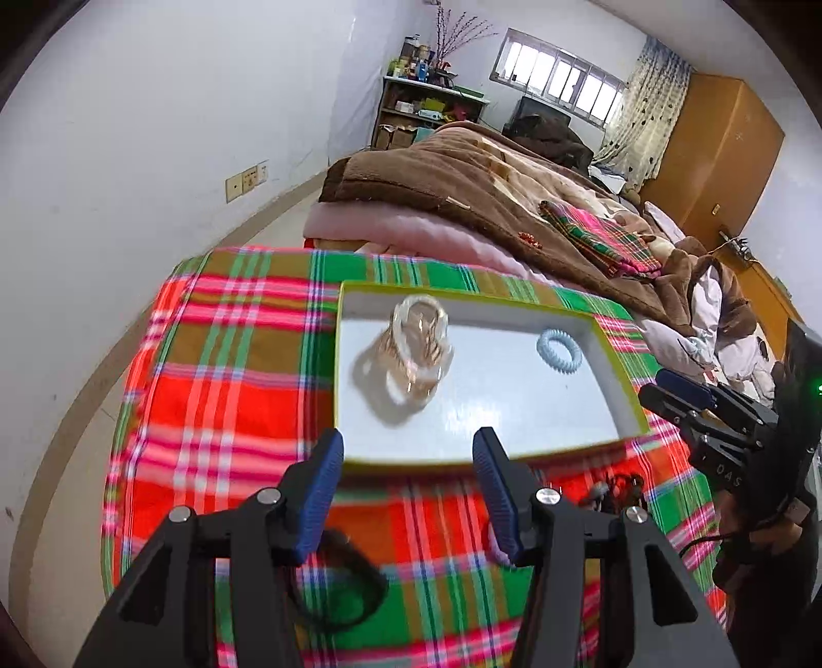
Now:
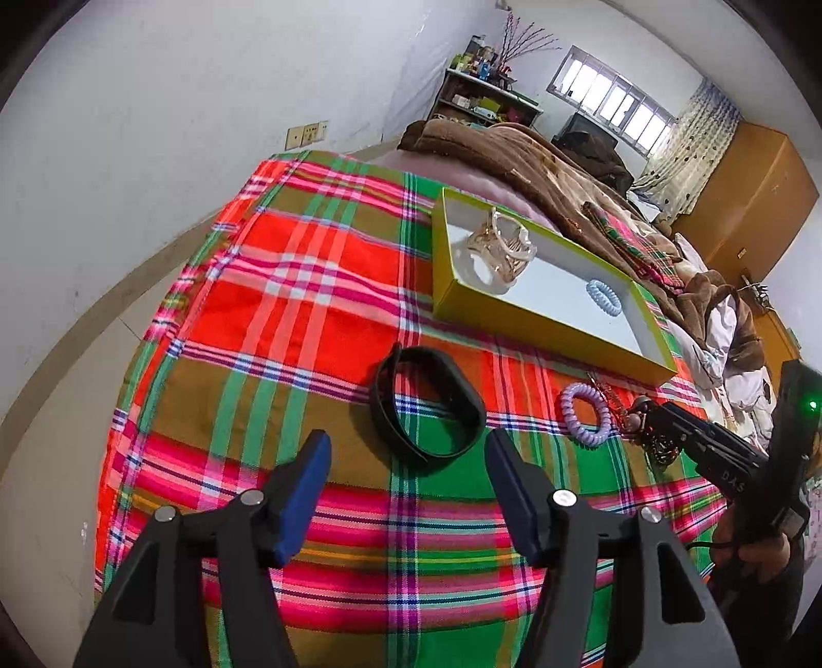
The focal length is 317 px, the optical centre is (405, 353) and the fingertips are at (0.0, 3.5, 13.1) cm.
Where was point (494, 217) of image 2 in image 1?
[394, 322]
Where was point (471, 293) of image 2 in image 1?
[359, 461]
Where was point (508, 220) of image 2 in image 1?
[424, 305]
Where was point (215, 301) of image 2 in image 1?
[139, 500]
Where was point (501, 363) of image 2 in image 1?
[414, 509]
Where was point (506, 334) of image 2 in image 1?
[422, 470]
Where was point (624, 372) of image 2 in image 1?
[579, 455]
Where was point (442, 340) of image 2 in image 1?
[342, 506]
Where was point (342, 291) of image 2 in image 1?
[238, 471]
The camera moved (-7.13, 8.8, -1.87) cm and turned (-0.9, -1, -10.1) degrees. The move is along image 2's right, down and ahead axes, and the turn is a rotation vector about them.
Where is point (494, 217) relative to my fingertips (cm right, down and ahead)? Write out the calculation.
In image 1: (394, 322)
Lens distortion: too large to triangulate
Depth ≈ 23.6 cm
Right of the camera ≈ 7.3 cm
Down from the camera ≈ -11.2 cm
From the fingertips = (right, down, depth) - fingertips = (7.3, -11.2, 23.6) - (0.0, 3.5, 13.1) = (7.3, -14.7, 10.5) cm
If I closed now, would that point be between the fingertips? no
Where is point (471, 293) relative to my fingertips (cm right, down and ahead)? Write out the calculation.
In image 1: (359, 461)
Lens distortion: small
With the camera's turn undone = (359, 461) rotated by (0.9, 1, 10.1) degrees = (347, 446)
Disparity in y = 446 - 293 = 153 px
Pixels from centre = 446 - 353 = 93 px
Depth = (focal length * move down - pixels from centre * move ahead) / disparity = (317 * 8.8 - 93 * (-1.87)) / 153 = (2789.6 - (-173.91)) / 153 = 2963.51 / 153 = 19.4 cm
Right of the camera = (x - centre x) * depth / focal length = (471 - 405) * 19.4 / 317 = 4.0 cm
Down from the camera = (y - centre y) * depth / focal length = (293 - 353) * 19.4 / 317 = -3.7 cm
From the fingertips = (right, down, depth) - fingertips = (4.0, -3.7, 19.4) - (0.0, 3.5, 13.1) = (4.0, -7.2, 6.3) cm
If I closed now, would that point be between the fingertips? no
